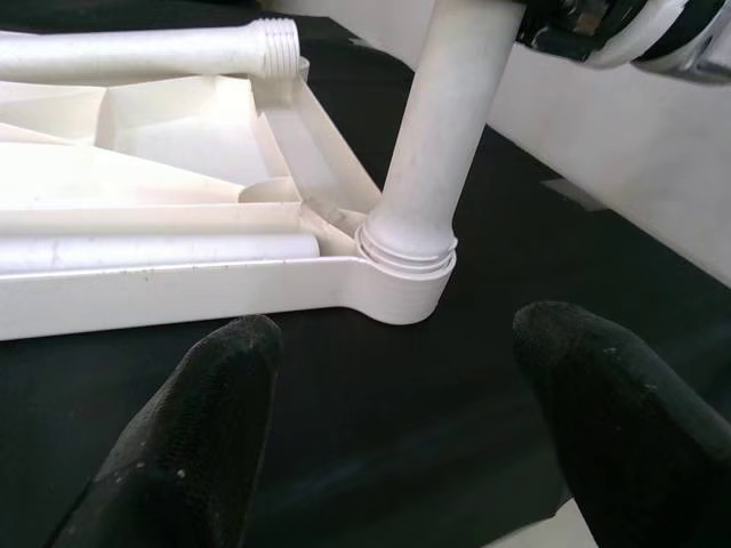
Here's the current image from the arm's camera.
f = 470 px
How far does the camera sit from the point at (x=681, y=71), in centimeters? approx. 22.4 cm
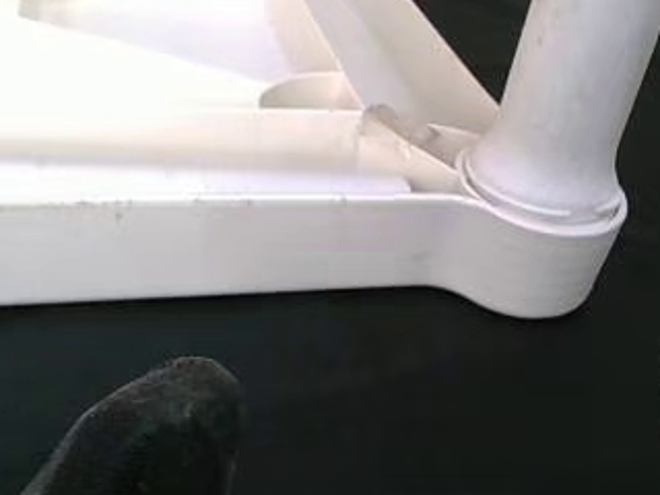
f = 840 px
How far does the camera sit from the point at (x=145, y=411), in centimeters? approx. 8.2 cm
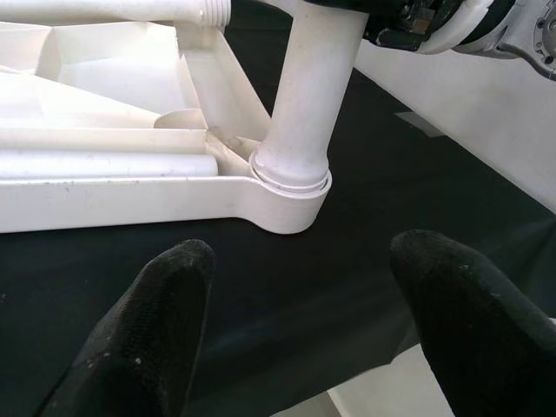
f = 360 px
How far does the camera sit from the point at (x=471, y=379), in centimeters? approx. 6.9 cm
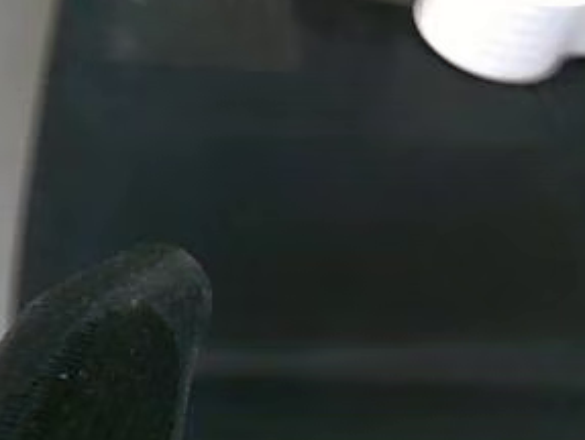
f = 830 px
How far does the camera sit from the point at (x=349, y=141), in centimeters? approx. 24.0 cm
